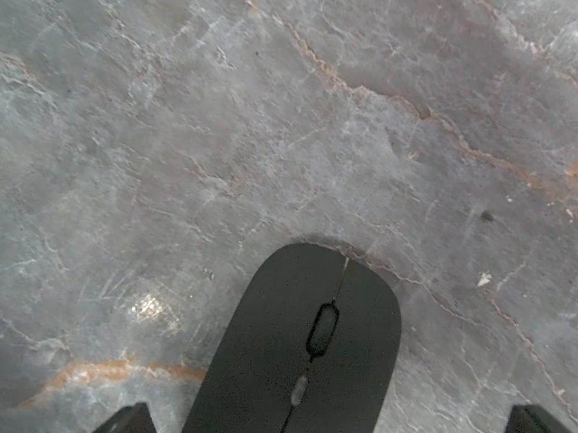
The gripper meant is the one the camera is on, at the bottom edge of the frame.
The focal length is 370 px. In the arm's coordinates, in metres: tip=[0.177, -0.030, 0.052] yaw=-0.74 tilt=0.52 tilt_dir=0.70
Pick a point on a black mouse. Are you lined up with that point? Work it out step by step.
Black mouse: pixel (285, 408)
Spot straight below the gripper: (317, 394)
Gap right in the image ≈ -0.010 m
Gap up in the image ≈ -0.004 m
Image right, in the arm's axes = (cos(yaw), sin(yaw)) = (cos(-0.74), sin(-0.74)) = (0.738, -0.674)
Image up, in the arm's axes = (-sin(yaw), cos(yaw)) = (0.674, 0.738)
Move = gap right × image right + gap up × image up = -0.010 × (0.738, -0.674) + (-0.004) × (0.674, 0.738) = (-0.010, 0.004) m
Goal = tip + move = (0.177, -0.030) + (-0.010, 0.004) = (0.167, -0.026) m
Distance to move = √((-0.010)² + 0.004²) = 0.011 m
Lined up (within 0.02 m)? 0.011 < 0.02, so yes
